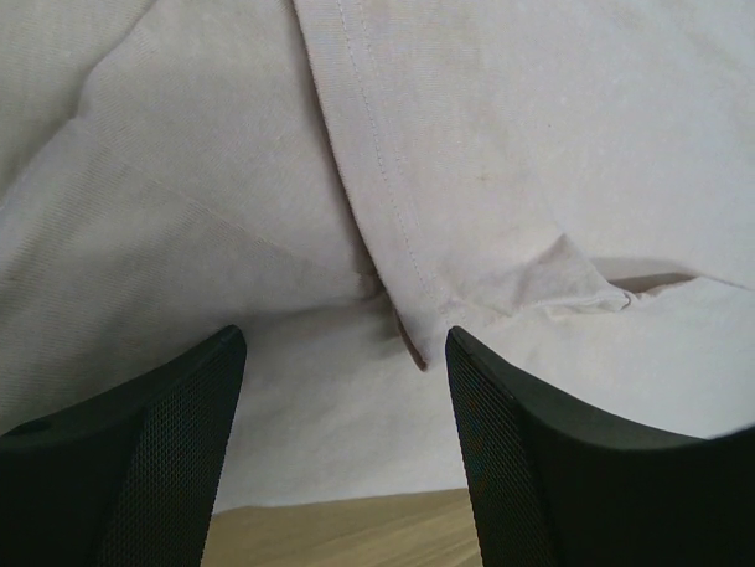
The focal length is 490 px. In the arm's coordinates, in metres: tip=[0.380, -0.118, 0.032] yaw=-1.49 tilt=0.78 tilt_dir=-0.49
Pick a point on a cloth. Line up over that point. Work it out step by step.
Cloth: at (304, 159)
Where the gripper would land: (313, 317)
Error right in the image ≈ -0.004 m
Error up in the image ≈ 0.052 m
Image right, in the arm's axes = (cos(yaw), sin(yaw)) = (cos(-1.49), sin(-1.49)) = (0.081, -0.997)
Image up, in the arm's axes = (-sin(yaw), cos(yaw)) = (0.997, 0.081)
Move = error right · image right + error up · image up = -0.004 · (0.081, -0.997) + 0.052 · (0.997, 0.081) = (0.052, 0.008) m
Target = tip + move = (0.380, -0.118) + (0.052, 0.008) = (0.432, -0.110) m
Distance to move = √(0.052² + 0.008²) = 0.053 m
Already lined up (within 0.02 m)? 0.053 ≥ 0.02, so no
